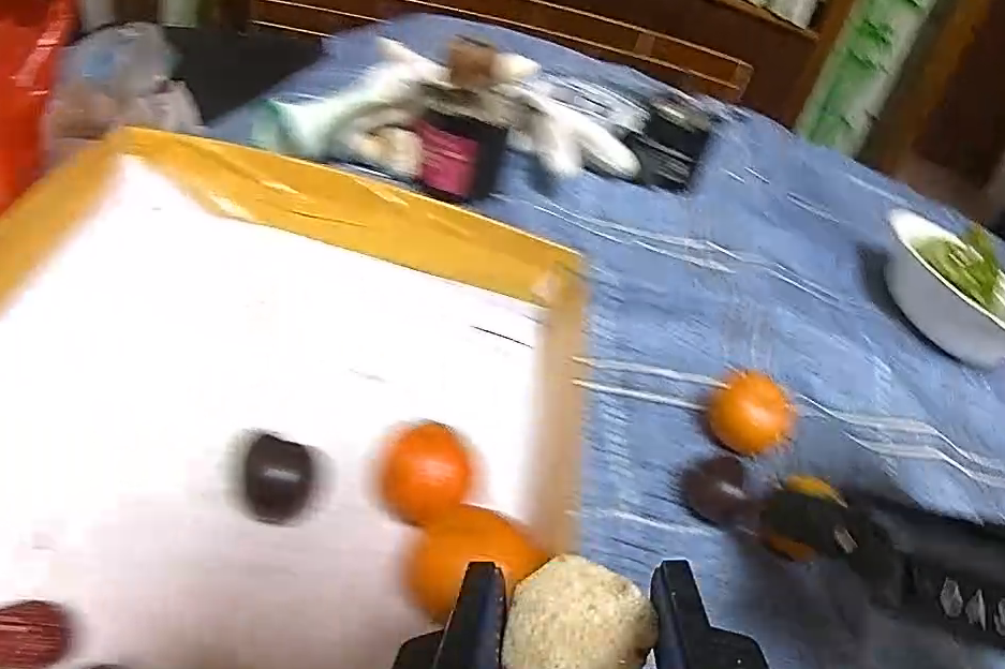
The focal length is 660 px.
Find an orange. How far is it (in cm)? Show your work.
Pixel: (464, 536)
Opposite edges: (417, 605), (512, 521)
Span in the image = √((512 - 417)² + (605 - 521)²) = 127 px
Actual span ≈ 3.6 cm
Depth = focal length × actual span / span in the image = 660 × 3.6 / 127 = 18.7 cm
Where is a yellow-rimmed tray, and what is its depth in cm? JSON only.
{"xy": [42, 429], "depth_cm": 17.2}
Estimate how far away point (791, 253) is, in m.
0.444
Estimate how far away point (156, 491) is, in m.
0.179
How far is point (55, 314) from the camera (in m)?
0.202
